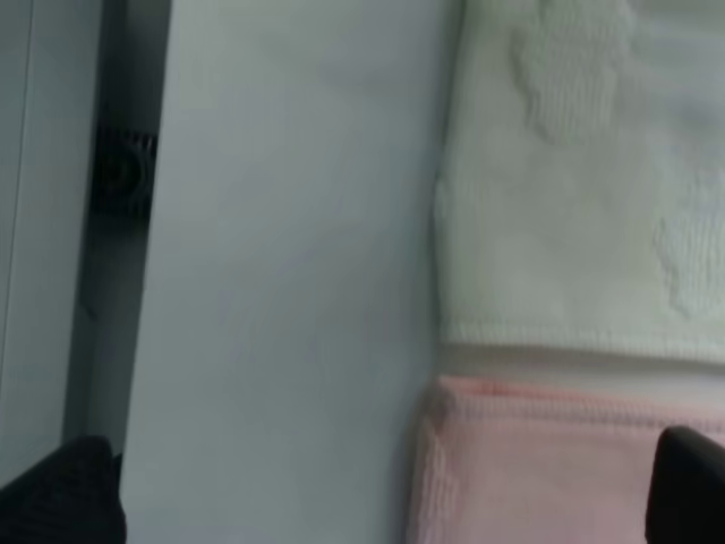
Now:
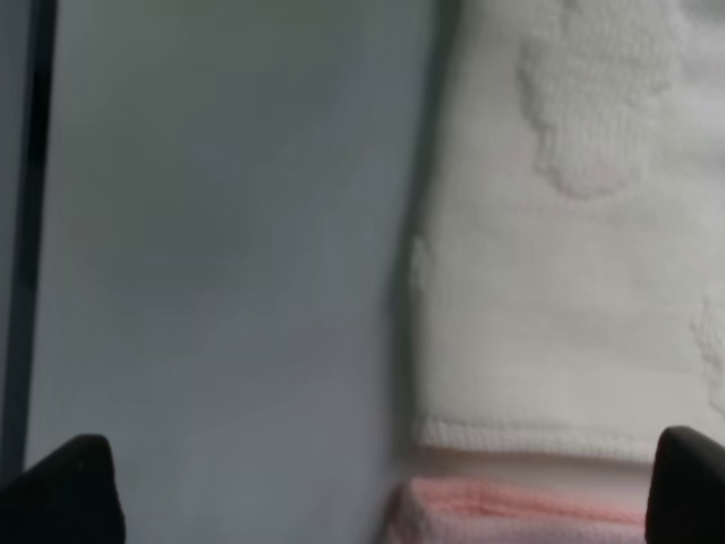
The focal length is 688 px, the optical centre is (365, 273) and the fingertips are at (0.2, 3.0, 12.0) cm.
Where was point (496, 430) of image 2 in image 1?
[504, 327]
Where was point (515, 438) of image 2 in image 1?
[519, 333]
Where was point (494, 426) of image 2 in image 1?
[502, 325]
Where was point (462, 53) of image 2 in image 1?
[468, 43]
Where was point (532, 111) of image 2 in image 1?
[522, 82]
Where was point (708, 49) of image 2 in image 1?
[648, 32]
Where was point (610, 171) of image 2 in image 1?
[582, 124]
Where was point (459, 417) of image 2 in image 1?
[475, 318]
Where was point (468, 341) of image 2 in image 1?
[480, 258]
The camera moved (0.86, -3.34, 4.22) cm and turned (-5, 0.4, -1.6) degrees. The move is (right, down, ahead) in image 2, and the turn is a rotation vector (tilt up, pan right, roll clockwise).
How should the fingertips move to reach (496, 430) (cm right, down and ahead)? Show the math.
In image 1: (504, 327)
Lens distortion: small
With the camera's turn undone = (504, 327) rotated by (5, -0.4, 1.6) degrees = (498, 271)
Shift in y = 271 - 430 = -159 px
Pixels from centre = 271 - 273 = -2 px
Depth = (focal length * move down - pixels from centre * move ahead) / shift = (688 * (-3.34) - (-2) * 4.22) / (-159) = (-2297.92 - (-8.44)) / (-159) = -2289.48 / (-159) = 14.4 cm
Right of the camera = (x - centre x) * depth / focal length = (496 - 365) * 14.4 / 688 = 2.7 cm
Down from the camera = (y - centre y) * depth / focal length = (430 - 273) * 14.4 / 688 = 3.3 cm
From the fingertips = (right, down, depth) - fingertips = (2.7, 3.3, 14.4) - (0.2, 3.0, 12.0) = (2.5, 0.3, 2.4) cm
Is that point where the fingertips would close? no
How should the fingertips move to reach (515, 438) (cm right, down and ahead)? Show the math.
In image 1: (519, 333)
Lens distortion: small
With the camera's turn undone = (519, 333) rotated by (5, -0.4, 1.6) degrees = (512, 277)
Shift in y = 277 - 438 = -161 px
Pixels from centre = 277 - 273 = 4 px
Depth = (focal length * move down - pixels from centre * move ahead) / shift = (688 * (-3.34) - 4 * 4.22) / (-161) = (-2297.92 - 16.88) / (-161) = -2314.8 / (-161) = 14.4 cm
Right of the camera = (x - centre x) * depth / focal length = (515 - 365) * 14.4 / 688 = 3.1 cm
Down from the camera = (y - centre y) * depth / focal length = (438 - 273) * 14.4 / 688 = 3.5 cm
From the fingertips = (right, down, depth) - fingertips = (3.1, 3.5, 14.4) - (0.2, 3.0, 12.0) = (2.9, 0.5, 2.4) cm
Is that point where the fingertips would close? no
